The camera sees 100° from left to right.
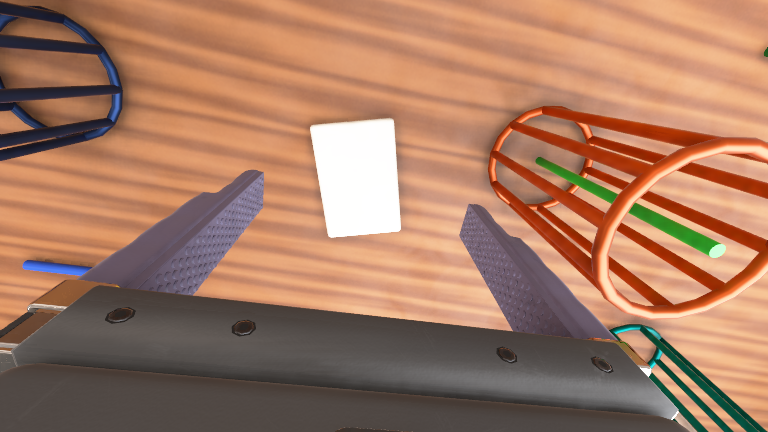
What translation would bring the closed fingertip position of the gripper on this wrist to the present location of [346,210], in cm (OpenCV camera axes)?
(-1.8, 0.3, 4.6)

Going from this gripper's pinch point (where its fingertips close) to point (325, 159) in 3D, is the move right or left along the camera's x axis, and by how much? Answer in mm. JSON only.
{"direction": "left", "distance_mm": 32}

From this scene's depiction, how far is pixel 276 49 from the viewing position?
21.3cm

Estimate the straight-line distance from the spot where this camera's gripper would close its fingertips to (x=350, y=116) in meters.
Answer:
0.07

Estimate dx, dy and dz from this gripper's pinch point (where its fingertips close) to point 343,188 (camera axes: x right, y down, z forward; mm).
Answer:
(-20, -14, 38)

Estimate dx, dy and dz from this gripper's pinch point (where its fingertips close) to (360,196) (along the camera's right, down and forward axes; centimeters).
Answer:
(-0.7, -0.8, 4.2)

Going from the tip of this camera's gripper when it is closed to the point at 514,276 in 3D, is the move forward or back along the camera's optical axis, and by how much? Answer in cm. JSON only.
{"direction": "back", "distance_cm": 6.6}

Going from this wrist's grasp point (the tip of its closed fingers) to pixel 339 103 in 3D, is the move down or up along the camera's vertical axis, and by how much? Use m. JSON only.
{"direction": "up", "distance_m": 0.072}

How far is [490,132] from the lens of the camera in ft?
0.79

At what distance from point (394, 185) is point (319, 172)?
57mm

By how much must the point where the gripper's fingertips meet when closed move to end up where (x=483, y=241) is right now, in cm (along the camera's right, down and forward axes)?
(6.6, 2.1, -2.9)

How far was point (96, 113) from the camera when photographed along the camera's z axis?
22.3 centimetres

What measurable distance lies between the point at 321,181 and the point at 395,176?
5.6 cm

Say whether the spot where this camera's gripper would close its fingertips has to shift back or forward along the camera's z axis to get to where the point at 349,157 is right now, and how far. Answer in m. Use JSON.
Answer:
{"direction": "forward", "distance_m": 0.029}

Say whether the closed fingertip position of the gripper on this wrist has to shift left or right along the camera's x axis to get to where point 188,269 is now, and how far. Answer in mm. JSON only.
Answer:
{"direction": "left", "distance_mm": 59}

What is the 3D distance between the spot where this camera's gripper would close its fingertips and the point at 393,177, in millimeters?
47

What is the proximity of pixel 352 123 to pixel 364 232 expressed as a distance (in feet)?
0.28

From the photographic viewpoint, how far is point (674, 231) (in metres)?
0.14

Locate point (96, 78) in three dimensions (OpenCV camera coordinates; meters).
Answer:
(-0.191, -0.091, 0.215)

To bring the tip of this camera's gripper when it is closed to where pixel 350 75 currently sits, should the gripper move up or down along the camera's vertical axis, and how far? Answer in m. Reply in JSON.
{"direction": "up", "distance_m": 0.089}
